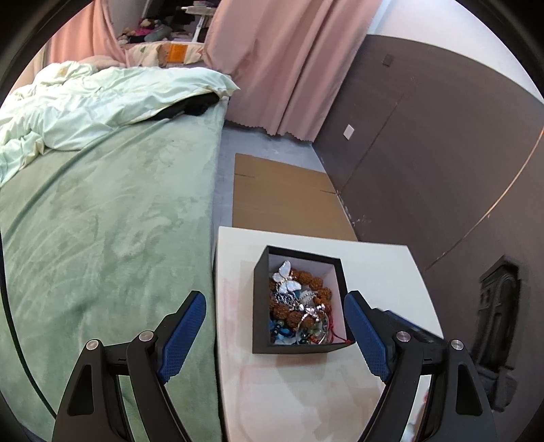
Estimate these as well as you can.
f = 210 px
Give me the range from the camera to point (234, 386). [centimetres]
around 18.3 cm
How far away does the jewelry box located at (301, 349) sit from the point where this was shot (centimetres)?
around 19.5 cm
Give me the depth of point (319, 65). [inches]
around 43.1 in
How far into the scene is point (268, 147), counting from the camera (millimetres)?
around 1479 mm
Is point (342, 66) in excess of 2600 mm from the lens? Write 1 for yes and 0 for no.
0
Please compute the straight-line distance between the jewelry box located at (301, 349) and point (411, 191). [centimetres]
around 90.3 cm
